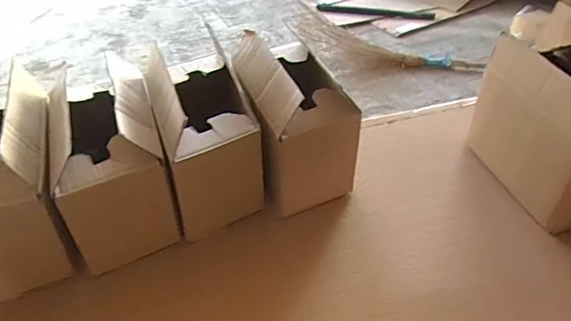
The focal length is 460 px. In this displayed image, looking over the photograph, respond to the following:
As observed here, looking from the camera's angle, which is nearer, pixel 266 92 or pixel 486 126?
pixel 266 92

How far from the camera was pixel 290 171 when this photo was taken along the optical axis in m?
0.663

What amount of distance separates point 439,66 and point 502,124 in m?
2.017

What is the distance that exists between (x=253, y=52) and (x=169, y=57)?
89.51 inches

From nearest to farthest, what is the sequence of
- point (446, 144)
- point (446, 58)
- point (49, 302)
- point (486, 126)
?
point (49, 302) < point (486, 126) < point (446, 144) < point (446, 58)

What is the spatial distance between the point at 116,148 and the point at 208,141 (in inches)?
4.52

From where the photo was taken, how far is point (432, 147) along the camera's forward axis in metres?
0.849

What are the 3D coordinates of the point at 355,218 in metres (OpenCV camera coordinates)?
(0.108, 0.089, 0.718)

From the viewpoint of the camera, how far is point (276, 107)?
0.626 metres

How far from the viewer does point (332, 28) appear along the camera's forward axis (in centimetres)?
279.4

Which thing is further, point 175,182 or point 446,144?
point 446,144

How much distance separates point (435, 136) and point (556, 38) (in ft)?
0.833

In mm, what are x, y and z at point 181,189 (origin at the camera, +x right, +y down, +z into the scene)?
(-141, 39, 626)

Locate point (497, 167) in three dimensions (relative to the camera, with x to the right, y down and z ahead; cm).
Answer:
(35.3, 1.2, 77.3)

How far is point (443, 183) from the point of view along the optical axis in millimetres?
788

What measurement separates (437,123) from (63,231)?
679 millimetres

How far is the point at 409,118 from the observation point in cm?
90.5

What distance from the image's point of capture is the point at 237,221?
2.373 ft

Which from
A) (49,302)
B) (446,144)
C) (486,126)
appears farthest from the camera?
(446,144)

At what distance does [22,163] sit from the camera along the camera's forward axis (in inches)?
20.98

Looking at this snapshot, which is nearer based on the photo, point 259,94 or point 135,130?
point 135,130

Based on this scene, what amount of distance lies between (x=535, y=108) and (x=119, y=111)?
0.575 meters

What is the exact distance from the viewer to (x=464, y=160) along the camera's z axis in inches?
33.01
